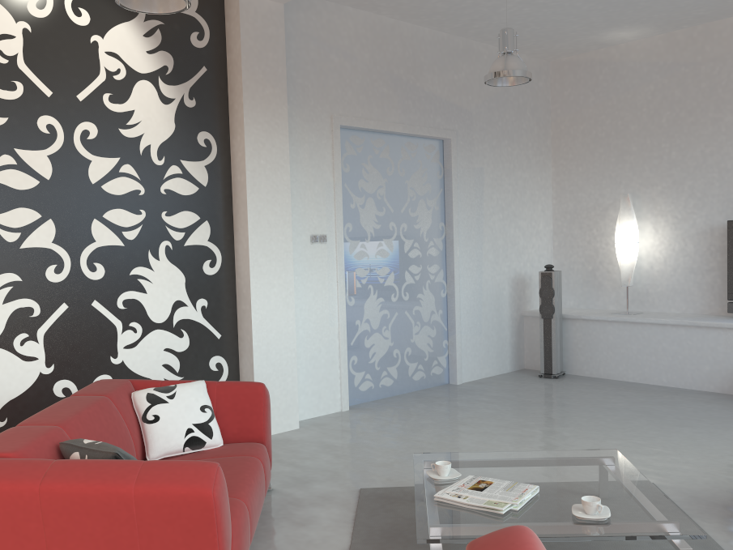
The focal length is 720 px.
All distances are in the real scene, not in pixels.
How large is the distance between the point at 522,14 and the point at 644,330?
10.6ft

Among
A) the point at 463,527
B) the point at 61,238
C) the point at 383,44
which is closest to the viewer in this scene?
the point at 463,527

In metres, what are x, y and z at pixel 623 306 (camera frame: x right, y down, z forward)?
(2.80, 0.34, 7.76)

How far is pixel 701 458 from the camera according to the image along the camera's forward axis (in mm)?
4563

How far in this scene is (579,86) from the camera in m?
8.04

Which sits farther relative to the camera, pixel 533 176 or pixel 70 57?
pixel 533 176

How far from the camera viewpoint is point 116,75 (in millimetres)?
4892

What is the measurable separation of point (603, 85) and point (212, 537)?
6.89 metres

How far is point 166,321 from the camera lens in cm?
514

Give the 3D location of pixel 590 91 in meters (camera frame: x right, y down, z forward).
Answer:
(2.48, -2.03, 7.94)

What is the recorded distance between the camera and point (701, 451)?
4.70 m

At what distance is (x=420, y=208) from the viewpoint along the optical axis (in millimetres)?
7016

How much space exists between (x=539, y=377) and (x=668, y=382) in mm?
1273

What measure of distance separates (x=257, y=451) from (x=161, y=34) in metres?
3.09

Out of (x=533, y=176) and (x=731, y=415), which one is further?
(x=533, y=176)

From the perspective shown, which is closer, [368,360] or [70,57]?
[70,57]

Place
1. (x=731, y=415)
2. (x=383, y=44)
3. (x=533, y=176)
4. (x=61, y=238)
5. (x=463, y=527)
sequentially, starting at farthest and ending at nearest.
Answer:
(x=533, y=176) → (x=383, y=44) → (x=731, y=415) → (x=61, y=238) → (x=463, y=527)

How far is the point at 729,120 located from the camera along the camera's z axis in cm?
686

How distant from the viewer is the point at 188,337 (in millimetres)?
5257

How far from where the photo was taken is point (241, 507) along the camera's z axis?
292cm

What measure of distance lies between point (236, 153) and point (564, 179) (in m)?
4.30

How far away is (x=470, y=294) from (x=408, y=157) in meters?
1.57

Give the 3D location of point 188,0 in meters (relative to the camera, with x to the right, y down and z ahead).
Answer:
(-0.91, -1.40, 3.72)
